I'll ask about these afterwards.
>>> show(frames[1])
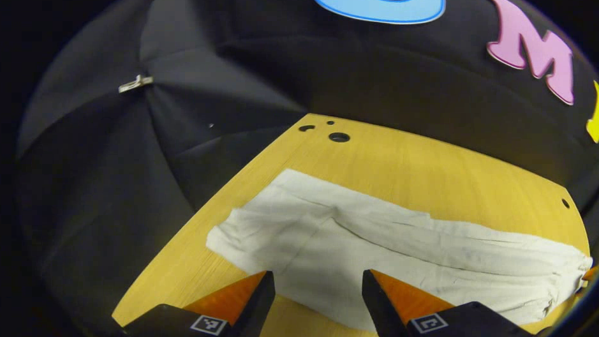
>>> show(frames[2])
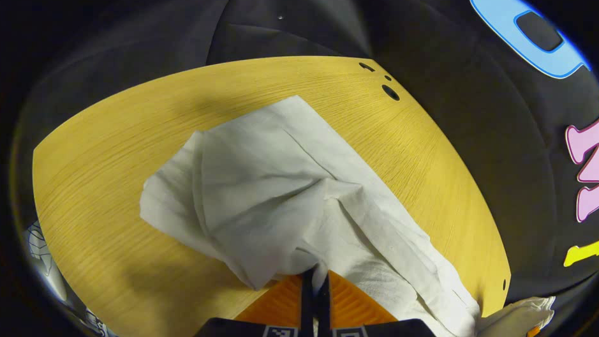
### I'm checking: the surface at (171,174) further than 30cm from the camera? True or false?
False

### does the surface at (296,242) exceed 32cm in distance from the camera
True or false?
False

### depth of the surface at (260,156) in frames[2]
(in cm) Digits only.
17.3

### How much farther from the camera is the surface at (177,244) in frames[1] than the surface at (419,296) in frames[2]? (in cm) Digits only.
8.2

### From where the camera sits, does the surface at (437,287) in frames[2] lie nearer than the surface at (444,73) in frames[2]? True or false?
True

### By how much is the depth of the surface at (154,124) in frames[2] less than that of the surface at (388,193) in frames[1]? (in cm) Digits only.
17.6

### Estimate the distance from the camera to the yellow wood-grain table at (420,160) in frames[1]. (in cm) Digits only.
42.3

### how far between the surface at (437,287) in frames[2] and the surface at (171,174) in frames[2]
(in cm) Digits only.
30.0

